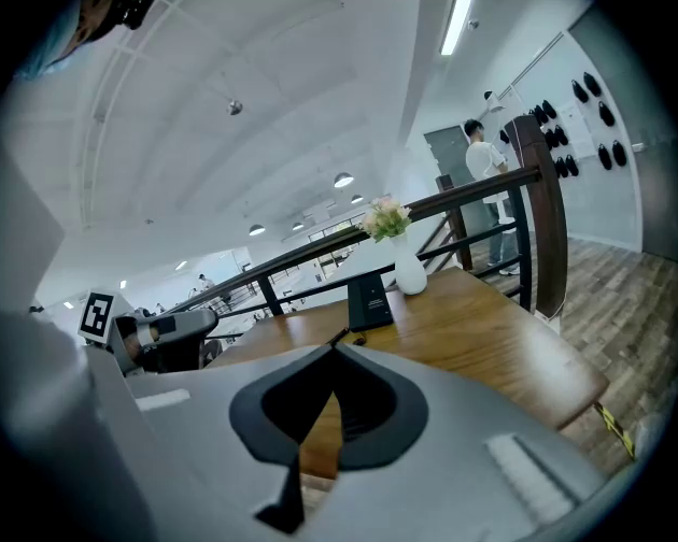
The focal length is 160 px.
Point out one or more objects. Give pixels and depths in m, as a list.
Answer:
- telephone (370, 301): 0.592 m

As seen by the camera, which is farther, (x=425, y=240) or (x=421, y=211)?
(x=425, y=240)

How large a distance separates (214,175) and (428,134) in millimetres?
5546

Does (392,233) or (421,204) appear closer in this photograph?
(392,233)

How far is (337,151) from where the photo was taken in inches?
161.93

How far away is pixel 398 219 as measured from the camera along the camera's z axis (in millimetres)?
519

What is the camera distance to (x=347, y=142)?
12.871ft

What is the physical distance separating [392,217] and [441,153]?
3.900 meters

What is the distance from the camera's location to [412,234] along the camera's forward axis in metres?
2.240

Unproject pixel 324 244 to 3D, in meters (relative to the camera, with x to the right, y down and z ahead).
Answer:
(-0.082, -0.149, 0.905)

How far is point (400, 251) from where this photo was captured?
0.601 metres

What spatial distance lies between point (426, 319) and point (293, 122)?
4.496m

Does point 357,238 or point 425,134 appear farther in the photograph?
point 425,134

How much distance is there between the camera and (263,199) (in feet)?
16.301

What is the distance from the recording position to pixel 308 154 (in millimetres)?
4003

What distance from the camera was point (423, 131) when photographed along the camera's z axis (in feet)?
8.851

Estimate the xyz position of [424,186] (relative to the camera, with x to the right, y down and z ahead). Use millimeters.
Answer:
(1884, -1853, 3088)

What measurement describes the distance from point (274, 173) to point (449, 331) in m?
5.404
